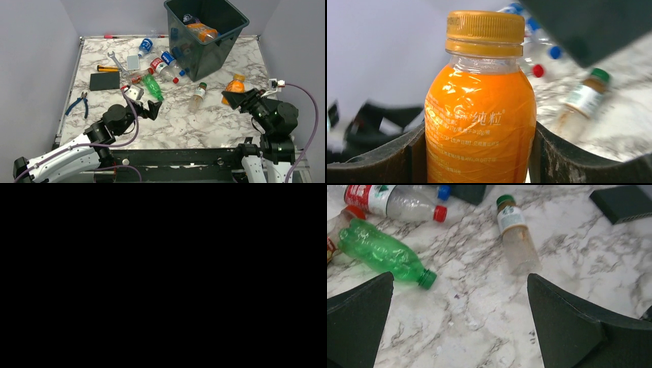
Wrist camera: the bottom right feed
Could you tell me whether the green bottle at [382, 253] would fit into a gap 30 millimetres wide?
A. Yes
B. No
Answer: B
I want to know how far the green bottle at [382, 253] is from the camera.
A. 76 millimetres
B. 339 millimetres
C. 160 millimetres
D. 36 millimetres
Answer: B
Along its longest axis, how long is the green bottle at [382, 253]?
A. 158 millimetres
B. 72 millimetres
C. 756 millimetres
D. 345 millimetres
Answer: A
